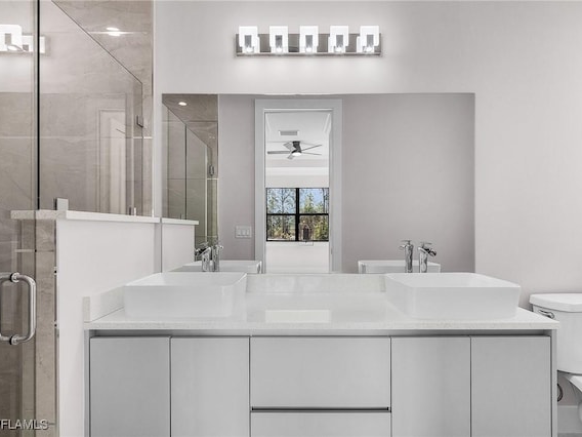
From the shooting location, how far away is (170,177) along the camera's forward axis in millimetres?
2249

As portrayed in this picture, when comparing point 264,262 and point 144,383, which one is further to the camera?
point 264,262

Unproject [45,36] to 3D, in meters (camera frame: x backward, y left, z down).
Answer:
(-1.72, 1.01, -0.75)

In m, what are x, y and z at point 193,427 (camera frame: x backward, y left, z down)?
(-1.56, 0.37, 0.79)

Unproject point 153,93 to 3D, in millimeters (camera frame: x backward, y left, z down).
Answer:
(-2211, 734, -665)

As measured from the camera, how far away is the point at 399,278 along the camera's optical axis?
1.98 m

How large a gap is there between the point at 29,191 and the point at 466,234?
1960 millimetres

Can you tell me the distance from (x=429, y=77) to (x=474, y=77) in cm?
24

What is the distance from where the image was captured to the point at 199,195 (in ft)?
7.29

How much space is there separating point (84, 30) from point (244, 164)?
991 mm

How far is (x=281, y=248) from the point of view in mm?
2163

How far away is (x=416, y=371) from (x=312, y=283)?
77 cm

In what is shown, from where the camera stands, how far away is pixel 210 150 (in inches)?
86.9

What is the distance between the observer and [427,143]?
2142mm

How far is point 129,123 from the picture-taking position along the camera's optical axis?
2.13 m

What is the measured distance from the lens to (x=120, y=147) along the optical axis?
2086 millimetres

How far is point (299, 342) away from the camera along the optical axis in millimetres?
1549

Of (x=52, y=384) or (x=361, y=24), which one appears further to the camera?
(x=361, y=24)

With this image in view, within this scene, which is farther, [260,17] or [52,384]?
[260,17]

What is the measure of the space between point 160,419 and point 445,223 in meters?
1.61

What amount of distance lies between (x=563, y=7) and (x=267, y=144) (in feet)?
5.57
